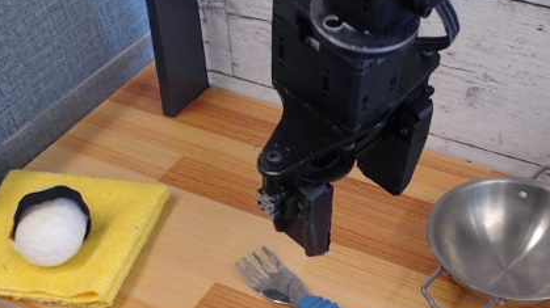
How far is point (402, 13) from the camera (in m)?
0.28
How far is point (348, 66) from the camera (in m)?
0.29
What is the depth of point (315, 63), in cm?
30.0
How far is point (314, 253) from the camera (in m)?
0.35
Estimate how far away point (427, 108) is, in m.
0.35
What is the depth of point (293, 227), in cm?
35.2
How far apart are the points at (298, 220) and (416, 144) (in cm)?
7.0
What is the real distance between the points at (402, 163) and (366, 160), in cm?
2.4
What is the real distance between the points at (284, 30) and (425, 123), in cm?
8.1
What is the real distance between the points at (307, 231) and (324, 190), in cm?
2.2
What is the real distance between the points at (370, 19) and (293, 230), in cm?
11.2
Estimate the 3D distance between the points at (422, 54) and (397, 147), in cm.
4.3
